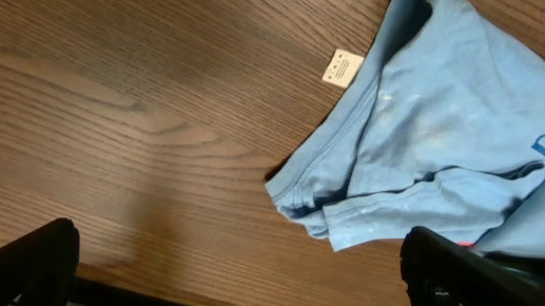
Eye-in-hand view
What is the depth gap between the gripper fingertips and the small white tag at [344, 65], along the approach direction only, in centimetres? 17.7 cm
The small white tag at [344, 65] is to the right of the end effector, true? yep
